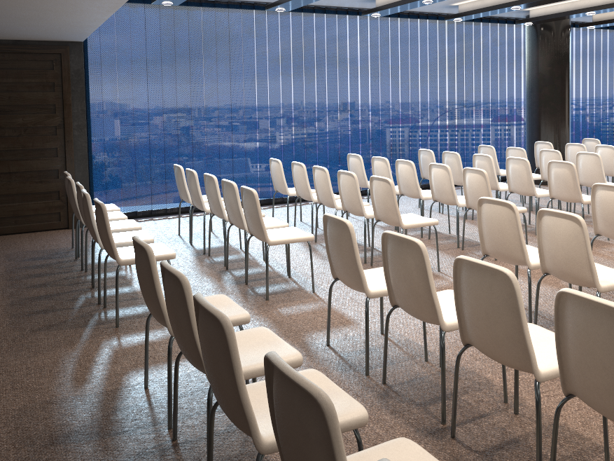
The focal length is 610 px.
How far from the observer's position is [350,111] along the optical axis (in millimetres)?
9978

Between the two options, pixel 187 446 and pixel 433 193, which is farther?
pixel 433 193

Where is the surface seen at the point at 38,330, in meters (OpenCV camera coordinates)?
(-1.91, 0.70, 4.57)

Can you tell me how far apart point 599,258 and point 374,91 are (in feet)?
16.8

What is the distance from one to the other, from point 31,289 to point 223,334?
161 inches

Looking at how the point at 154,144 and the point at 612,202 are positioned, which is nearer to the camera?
the point at 612,202

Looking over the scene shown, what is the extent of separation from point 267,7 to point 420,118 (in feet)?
12.5

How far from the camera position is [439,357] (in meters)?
3.90

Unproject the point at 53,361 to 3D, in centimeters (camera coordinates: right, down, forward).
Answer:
(-158, 80, 403)

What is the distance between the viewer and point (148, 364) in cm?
393

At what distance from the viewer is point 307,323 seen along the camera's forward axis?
455 cm

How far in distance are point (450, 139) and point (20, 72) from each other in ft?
23.3

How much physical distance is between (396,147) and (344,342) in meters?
6.84

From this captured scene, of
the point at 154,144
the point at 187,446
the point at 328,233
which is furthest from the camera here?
the point at 154,144

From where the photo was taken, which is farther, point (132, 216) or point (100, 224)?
point (132, 216)

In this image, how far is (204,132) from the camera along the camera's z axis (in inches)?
355

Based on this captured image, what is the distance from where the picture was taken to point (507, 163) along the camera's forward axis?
735cm

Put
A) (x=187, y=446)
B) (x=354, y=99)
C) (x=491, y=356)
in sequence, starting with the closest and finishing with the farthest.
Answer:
(x=491, y=356) < (x=187, y=446) < (x=354, y=99)

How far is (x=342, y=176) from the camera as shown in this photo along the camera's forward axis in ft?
20.3

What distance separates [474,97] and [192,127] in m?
5.35

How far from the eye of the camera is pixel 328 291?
526cm

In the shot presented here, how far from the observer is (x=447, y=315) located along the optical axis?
3.26 meters

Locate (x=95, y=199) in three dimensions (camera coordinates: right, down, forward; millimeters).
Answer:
(-1568, -234, 4602)
